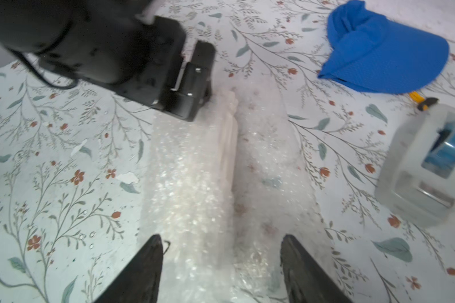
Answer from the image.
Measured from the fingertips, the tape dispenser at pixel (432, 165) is 0.233 m away.
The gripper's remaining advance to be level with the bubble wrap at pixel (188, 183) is 0.076 m.
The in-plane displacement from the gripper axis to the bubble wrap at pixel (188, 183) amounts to 0.032 m left and 0.025 m down.
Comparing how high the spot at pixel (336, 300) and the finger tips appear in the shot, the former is lower.
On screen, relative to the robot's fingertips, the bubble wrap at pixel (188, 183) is higher.
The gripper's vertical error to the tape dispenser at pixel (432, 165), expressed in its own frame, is 0.023 m down.
